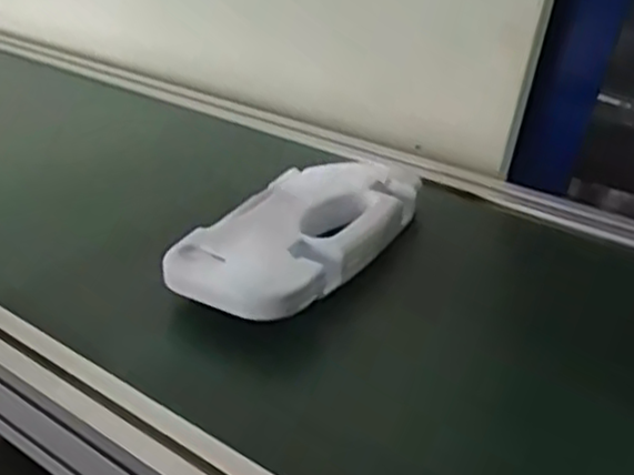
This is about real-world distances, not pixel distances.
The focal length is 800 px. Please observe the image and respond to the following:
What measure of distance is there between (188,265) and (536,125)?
469 millimetres

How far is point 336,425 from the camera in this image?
24.16 inches

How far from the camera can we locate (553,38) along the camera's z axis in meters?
0.867

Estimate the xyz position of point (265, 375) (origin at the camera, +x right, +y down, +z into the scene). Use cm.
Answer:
(-3.6, 9.8, 56.8)

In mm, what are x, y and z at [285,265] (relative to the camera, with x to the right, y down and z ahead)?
(-23, 21, 600)

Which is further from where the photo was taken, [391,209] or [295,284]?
[391,209]

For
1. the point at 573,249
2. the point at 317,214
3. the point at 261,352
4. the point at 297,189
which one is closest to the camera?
the point at 261,352

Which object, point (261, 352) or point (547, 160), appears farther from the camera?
point (547, 160)

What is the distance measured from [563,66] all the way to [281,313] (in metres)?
0.478

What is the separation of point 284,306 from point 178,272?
0.090 m

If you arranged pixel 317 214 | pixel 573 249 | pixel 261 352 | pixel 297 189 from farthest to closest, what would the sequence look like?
pixel 573 249
pixel 297 189
pixel 317 214
pixel 261 352

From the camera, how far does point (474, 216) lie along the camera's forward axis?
38.44 inches

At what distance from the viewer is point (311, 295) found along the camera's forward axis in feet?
1.972

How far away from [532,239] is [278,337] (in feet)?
1.676

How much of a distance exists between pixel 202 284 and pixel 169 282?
28 millimetres

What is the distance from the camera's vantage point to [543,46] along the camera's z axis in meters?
0.855

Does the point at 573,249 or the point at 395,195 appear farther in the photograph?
the point at 573,249

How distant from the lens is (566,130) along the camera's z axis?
89.2 centimetres

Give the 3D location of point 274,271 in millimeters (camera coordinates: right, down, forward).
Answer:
(-31, 25, 596)

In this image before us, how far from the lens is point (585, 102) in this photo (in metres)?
0.877

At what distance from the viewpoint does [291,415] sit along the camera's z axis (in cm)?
58.1

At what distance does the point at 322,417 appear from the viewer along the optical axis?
601mm

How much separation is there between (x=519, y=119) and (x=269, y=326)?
0.442 m
